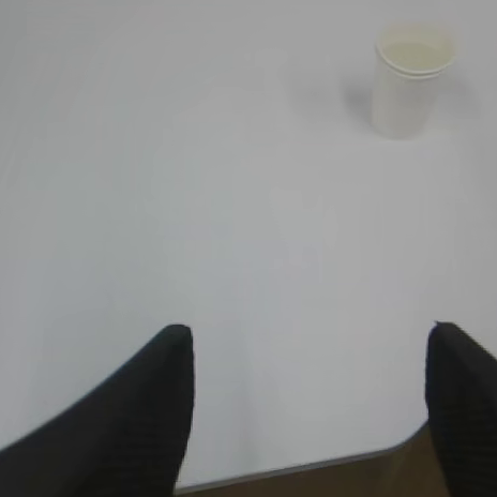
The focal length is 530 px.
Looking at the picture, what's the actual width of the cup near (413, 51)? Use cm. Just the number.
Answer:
6
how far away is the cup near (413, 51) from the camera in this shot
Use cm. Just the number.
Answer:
47
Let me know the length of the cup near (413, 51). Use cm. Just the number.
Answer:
10
